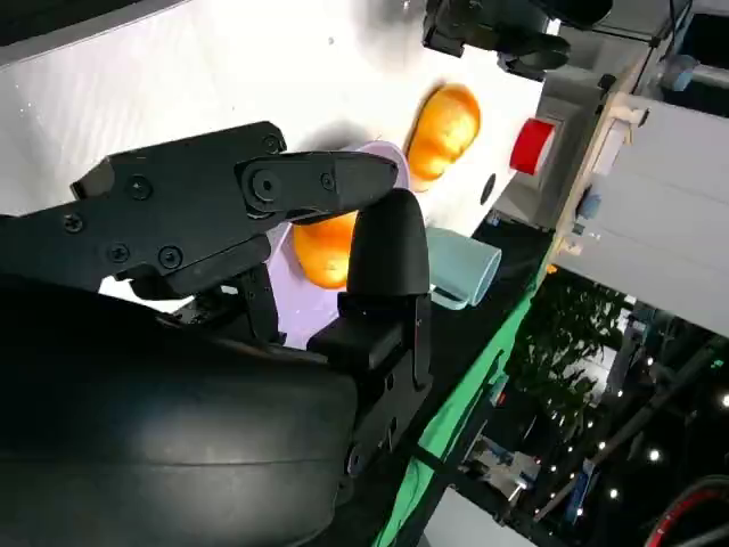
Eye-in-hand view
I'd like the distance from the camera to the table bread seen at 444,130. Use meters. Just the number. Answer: 0.41
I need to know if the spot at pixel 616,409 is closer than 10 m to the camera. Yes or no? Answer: Yes.
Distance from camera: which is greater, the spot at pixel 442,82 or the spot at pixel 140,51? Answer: spot at pixel 442,82
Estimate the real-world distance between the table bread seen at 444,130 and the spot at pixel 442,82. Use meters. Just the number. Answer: 0.06
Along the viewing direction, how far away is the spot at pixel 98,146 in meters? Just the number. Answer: 0.18
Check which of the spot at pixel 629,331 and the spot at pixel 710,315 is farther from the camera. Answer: spot at pixel 629,331
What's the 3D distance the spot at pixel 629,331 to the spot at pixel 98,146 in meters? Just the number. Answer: 4.93
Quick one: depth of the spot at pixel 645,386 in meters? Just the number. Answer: 4.34
